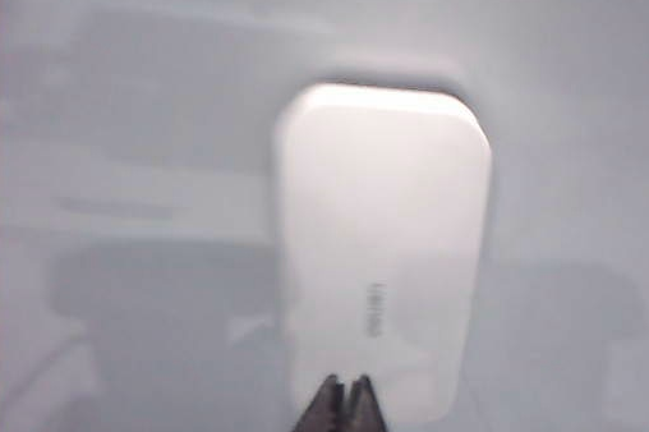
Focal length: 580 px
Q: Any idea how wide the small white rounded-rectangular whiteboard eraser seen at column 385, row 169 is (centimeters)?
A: Roughly 6.6 cm
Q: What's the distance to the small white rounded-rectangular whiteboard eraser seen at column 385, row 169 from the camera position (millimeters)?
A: Roughly 178 mm
